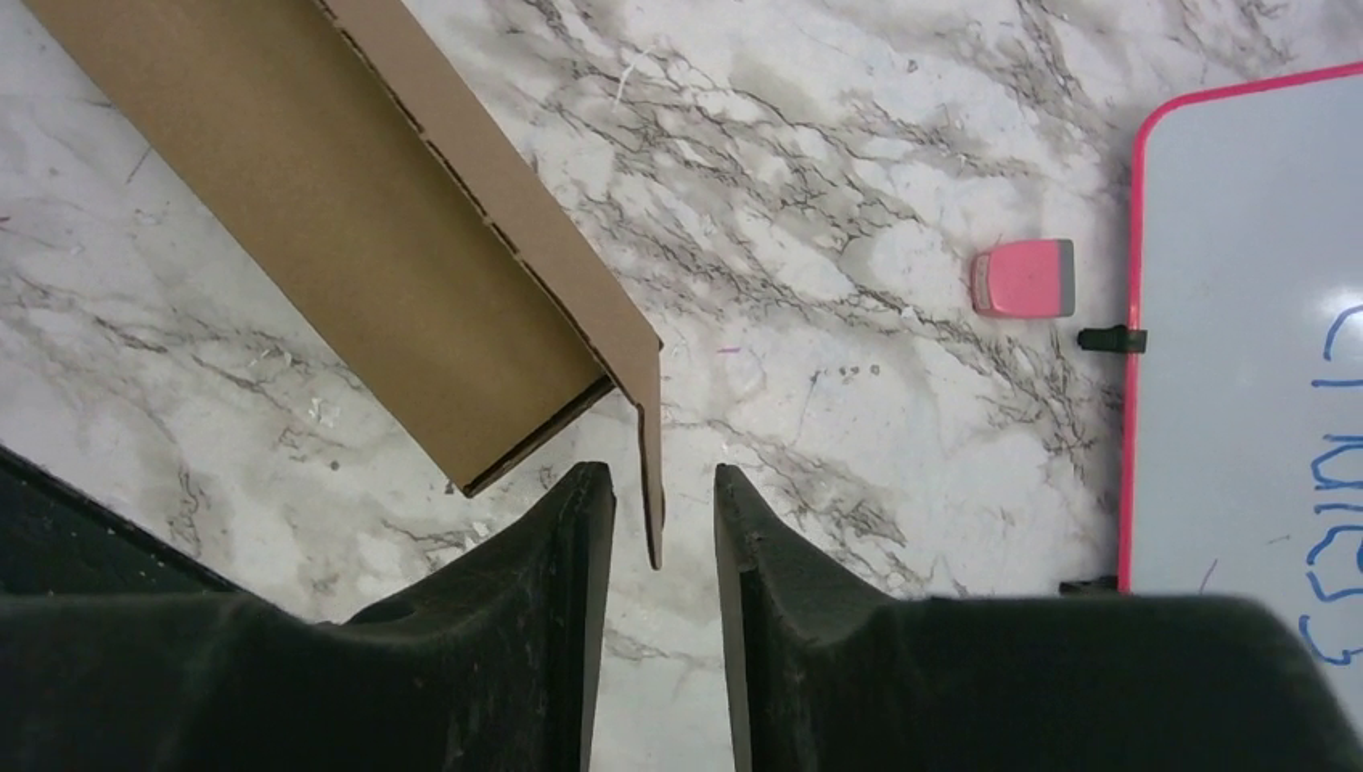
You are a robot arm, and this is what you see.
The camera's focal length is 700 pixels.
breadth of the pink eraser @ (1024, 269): 5.6 centimetres.
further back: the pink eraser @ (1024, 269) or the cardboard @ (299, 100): The pink eraser.
